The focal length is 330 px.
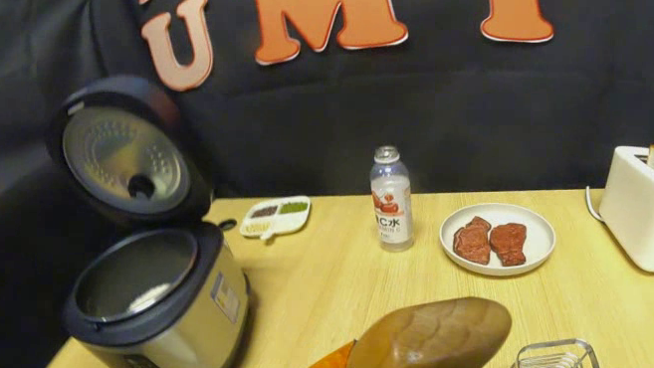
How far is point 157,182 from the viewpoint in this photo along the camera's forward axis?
381mm

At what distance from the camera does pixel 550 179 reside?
24.12 inches

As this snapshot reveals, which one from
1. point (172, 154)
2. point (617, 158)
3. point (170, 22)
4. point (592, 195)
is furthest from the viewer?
point (170, 22)

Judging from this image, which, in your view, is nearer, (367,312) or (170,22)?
(367,312)

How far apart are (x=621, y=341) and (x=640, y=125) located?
0.593m

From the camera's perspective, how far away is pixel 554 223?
0.479 metres

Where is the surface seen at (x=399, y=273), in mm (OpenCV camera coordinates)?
(112, 159, 473)

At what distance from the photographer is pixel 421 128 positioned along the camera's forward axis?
2.192ft

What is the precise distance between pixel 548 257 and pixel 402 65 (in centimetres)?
50.4

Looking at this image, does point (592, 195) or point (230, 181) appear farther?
point (230, 181)

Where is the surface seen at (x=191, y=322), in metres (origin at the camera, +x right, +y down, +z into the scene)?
(-0.148, 0.160, 0.285)

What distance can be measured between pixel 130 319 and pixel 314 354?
23.1cm

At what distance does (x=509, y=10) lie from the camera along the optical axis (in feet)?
1.557

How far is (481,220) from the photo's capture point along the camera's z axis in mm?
522

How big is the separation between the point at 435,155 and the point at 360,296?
411 mm

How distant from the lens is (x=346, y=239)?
603 mm

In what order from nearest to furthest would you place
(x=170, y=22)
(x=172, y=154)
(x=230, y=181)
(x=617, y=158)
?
(x=172, y=154)
(x=617, y=158)
(x=170, y=22)
(x=230, y=181)

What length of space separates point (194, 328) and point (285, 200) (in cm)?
52.2

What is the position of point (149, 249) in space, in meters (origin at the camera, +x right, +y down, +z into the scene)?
(-0.290, 0.111, 0.448)

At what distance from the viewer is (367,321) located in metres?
0.389

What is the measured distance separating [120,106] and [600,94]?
841mm

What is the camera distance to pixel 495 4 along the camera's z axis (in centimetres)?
47.9
